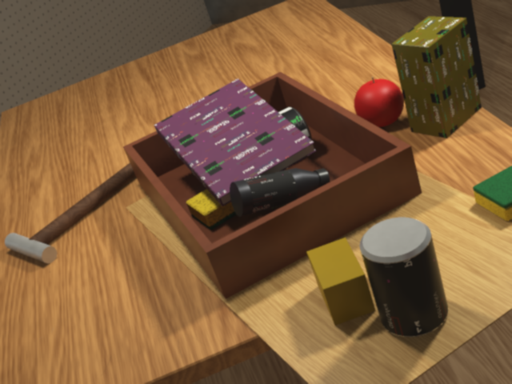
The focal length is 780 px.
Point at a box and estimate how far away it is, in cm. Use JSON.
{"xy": [438, 75], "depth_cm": 109.7}
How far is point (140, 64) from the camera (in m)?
1.84
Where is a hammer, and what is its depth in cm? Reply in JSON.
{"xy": [67, 219], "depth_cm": 125.0}
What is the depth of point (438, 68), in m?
1.09
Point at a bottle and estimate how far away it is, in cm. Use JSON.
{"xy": [274, 190], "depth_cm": 103.2}
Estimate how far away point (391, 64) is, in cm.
141.7
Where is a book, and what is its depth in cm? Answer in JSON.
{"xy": [233, 138], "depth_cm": 114.8}
